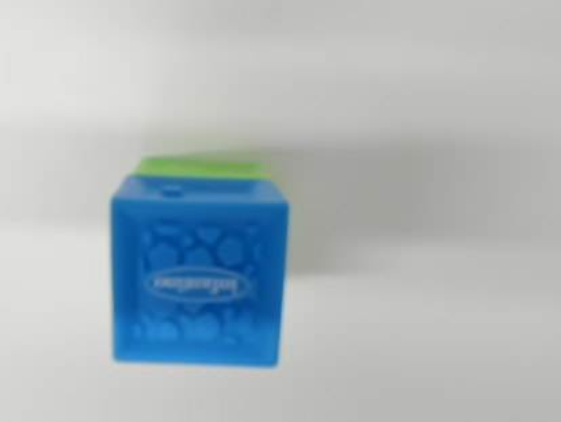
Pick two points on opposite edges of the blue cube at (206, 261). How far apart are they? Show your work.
True span ≈ 5.2 cm
Edges: (113, 258), (284, 265)
Span in pixels = √((284 − 113)² + (265 − 258)²) = 171 px
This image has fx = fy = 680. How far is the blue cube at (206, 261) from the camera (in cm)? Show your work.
Distance from the camera = focal length × true span / span in pixels = 680 × 5.2 / 171 = 20.7 cm
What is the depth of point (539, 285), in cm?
31.6
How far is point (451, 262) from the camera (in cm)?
31.3
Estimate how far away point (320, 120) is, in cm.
29.7
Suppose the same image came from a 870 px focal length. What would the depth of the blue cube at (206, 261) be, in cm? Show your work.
Distance from the camera = focal length × true span / span in pixels = 870 × 5.2 / 171 = 26.5 cm
